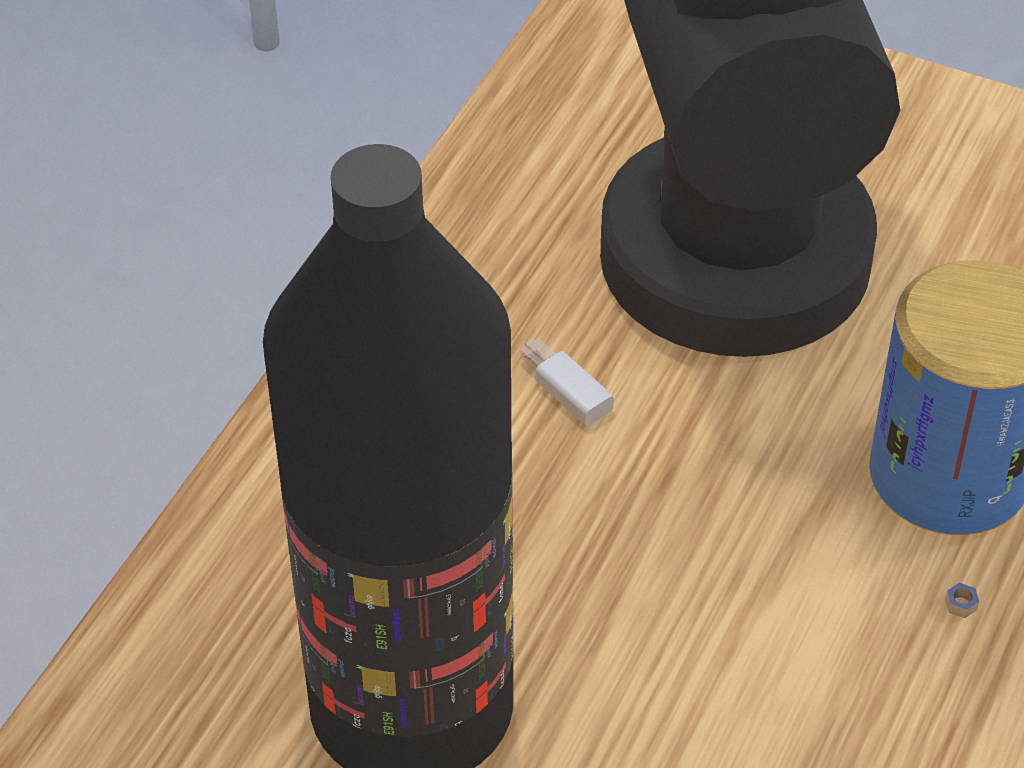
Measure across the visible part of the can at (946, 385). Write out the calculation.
True span ≈ 12.5 cm
Edge pixels: (946, 263), (946, 533)
Apparent span = 533 − 263 = 270 px
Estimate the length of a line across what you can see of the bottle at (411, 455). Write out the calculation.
True span ≈ 8.5 cm
Edge pixels: (277, 457), (511, 454)
Apparent span = √((511 − 277)² + (457 − 454)²) = 234 px
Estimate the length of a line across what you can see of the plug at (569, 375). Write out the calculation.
True span ≈ 2.0 cm
Edge pixels: (552, 394), (579, 365)
Apparent span = √((579 − 552)² + (394 − 365)²) = 40 px
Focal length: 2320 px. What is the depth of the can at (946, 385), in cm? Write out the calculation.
Distance = focal length × true span ÷ apparent span = 2320 × 12.5 ÷ 270 = 107.4 cm
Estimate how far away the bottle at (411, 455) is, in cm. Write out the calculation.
Distance = focal length × true span ÷ apparent span = 2320 × 8.5 ÷ 234 = 84.3 cm
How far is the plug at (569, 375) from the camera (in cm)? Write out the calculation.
Distance = focal length × true span ÷ apparent span = 2320 × 2.0 ÷ 40 = 116.0 cm
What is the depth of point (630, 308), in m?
1.136
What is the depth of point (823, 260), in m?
1.121
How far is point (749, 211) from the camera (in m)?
1.087
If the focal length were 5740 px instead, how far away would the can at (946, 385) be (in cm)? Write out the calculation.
Distance = focal length × true span ÷ apparent span = 5740 × 12.5 ÷ 270 = 265.7 cm
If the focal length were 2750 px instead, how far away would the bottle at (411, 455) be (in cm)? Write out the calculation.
Distance = focal length × true span ÷ apparent span = 2750 × 8.5 ÷ 234 = 99.9 cm
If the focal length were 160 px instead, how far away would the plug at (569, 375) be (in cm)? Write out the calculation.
Distance = focal length × true span ÷ apparent span = 160 × 2.0 ÷ 40 = 8.0 cm
